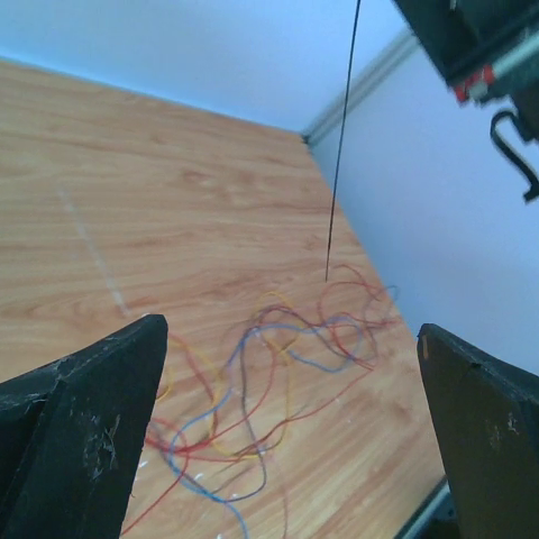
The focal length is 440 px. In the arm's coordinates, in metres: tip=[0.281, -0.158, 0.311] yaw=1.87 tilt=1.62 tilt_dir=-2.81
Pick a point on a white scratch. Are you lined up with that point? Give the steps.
White scratch: pixel (64, 195)
Where the gripper would land, going straight down: (45, 511)
Gap right in the image ≈ -0.100 m (as if seen from straight overhead; perspective puts the point's pixel right of the landing spot)
Gap up in the image ≈ 0.297 m
Image right, in the arm's axes = (cos(yaw), sin(yaw)) = (cos(1.87), sin(1.87)) = (-0.295, 0.956)
Image up, in the arm's axes = (-sin(yaw), cos(yaw)) = (-0.956, -0.295)
Move = gap right × image right + gap up × image up = -0.100 × (-0.295, 0.956) + 0.297 × (-0.956, -0.295) = (-0.254, -0.183) m
Goal = tip + move = (0.281, -0.158) + (-0.254, -0.183) = (0.027, -0.341) m
Length of the move = √((-0.254)² + (-0.183)²) = 0.313 m
Lined up (within 0.02 m)? 0.313 ≥ 0.02, so no
